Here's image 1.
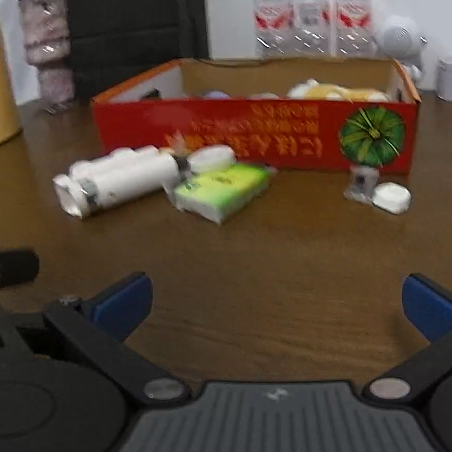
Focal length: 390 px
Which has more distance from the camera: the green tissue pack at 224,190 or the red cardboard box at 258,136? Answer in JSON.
{"value": "red cardboard box"}

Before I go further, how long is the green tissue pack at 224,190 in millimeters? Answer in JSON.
{"value_mm": 73}

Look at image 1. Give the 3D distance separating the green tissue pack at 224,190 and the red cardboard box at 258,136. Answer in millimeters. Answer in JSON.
{"value_mm": 80}

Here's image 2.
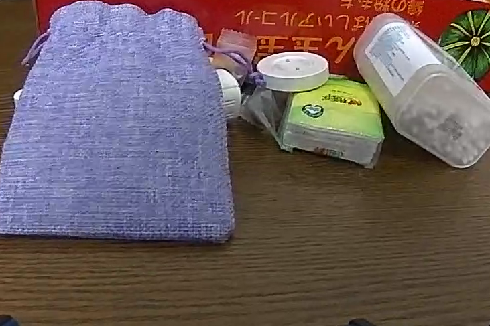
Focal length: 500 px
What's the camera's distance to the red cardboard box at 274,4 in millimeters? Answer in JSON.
{"value_mm": 275}

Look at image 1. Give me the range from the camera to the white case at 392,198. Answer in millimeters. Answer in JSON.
{"value_mm": 295}

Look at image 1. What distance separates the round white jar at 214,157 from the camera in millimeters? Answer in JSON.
{"value_mm": 333}

